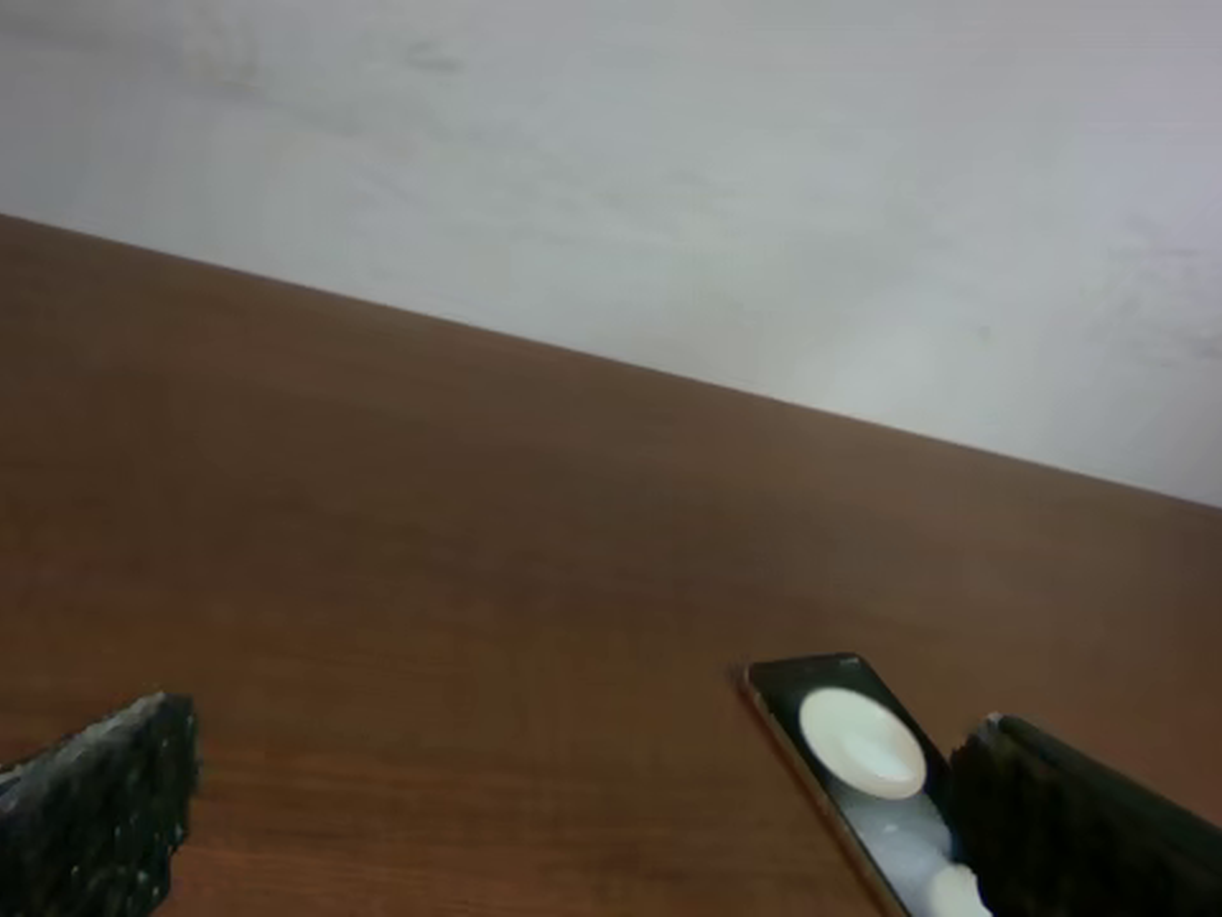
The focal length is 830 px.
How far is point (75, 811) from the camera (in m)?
0.07
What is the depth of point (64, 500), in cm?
35.0
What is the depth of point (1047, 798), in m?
0.08
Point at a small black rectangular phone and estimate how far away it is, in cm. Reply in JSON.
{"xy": [892, 831], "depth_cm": 31.7}
